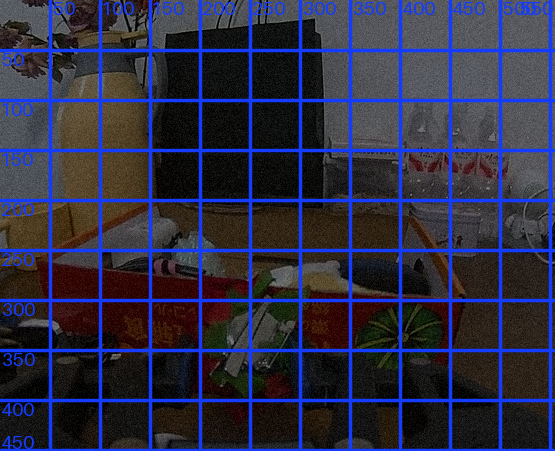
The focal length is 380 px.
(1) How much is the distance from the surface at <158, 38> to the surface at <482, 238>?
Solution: 693 mm.
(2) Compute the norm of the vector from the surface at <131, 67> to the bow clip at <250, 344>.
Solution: 488 mm.
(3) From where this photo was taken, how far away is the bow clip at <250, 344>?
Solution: 120 mm.
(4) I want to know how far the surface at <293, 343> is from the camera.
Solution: 116 mm.
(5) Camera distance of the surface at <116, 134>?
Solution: 461 mm.
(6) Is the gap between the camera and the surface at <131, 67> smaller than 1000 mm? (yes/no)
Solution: Yes.
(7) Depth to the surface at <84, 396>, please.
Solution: 79 mm.
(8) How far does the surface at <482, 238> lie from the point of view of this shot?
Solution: 586 mm.
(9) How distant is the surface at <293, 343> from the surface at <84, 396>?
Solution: 65 mm.
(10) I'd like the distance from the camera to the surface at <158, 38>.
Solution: 651 mm.
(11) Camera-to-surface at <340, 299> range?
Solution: 228 mm.
